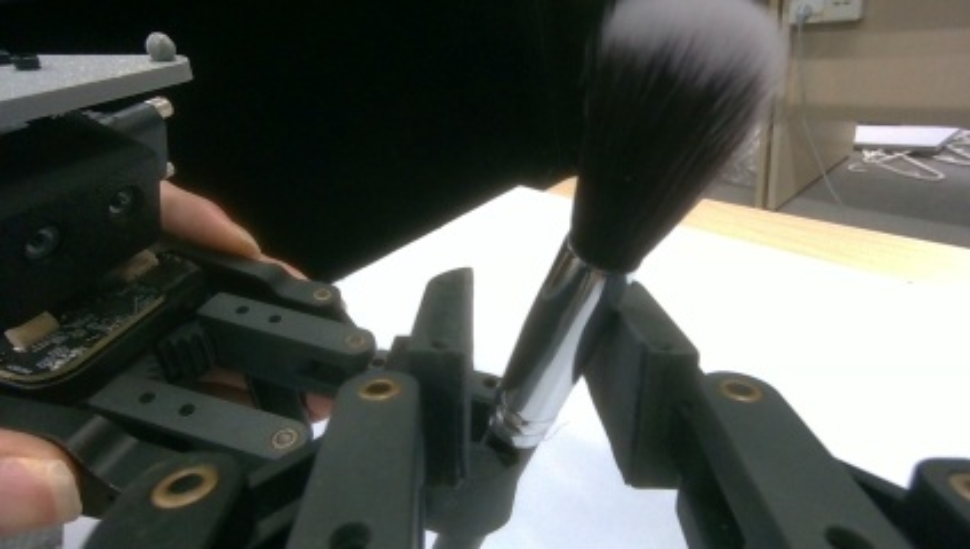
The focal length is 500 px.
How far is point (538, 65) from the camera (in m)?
1.388
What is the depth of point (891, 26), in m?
1.192
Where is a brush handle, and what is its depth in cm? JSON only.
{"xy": [579, 291], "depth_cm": 7.6}
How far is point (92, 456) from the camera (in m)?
0.078
